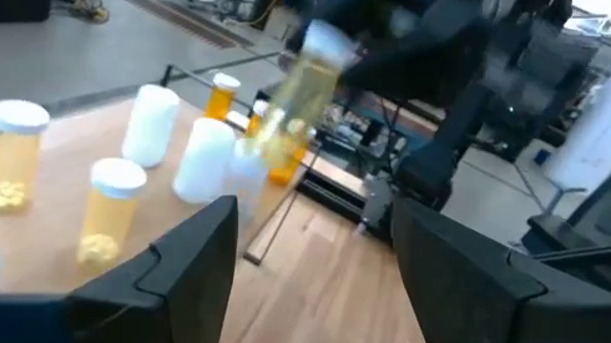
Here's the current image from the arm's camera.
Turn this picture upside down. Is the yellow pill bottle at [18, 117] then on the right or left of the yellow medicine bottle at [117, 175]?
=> Right.
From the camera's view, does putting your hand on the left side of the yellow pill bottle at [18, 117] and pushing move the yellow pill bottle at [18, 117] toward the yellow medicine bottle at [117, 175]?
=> Yes.
